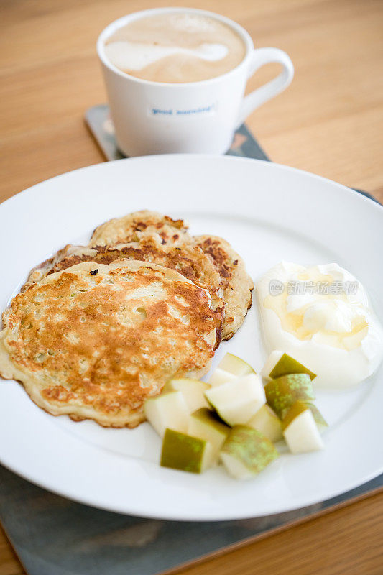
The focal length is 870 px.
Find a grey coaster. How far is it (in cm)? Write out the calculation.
Location: (112, 151)
Edges: (89, 128), (269, 158)
Apparent span = √((269 − 89)² + (158 − 128)²) = 182 px
Actual span ≈ 11.8 cm
Depth = focal length × actual span / apparent span = 870 × 11.8 / 182 = 56.4 cm
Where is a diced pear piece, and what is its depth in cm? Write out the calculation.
Location: (238, 399)
Edges: (214, 407), (263, 389)
Apparent span = √((263 − 214)² + (407 − 389)²) = 52 px
Actual span ≈ 2.3 cm
Depth = focal length × actual span / apparent span = 870 × 2.3 / 52 = 38.5 cm
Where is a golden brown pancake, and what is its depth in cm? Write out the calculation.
Location: (139, 252)
Edges: (33, 268), (213, 262)
Apparent span = √((213 − 33)² + (268 − 262)²) = 180 px
Actual span ≈ 9.5 cm
Depth = focal length × actual span / apparent span = 870 × 9.5 / 180 = 45.9 cm
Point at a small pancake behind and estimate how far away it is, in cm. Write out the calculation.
Location: (229, 281)
Edges: (216, 236), (240, 326)
Apparent span = √((240 − 216)² + (326 − 236)²) = 93 px
Actual span ≈ 5.0 cm
Depth = focal length × actual span / apparent span = 870 × 5.0 / 93 = 46.8 cm
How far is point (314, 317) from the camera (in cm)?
43.0
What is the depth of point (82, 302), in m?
0.433
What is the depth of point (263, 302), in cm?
44.8
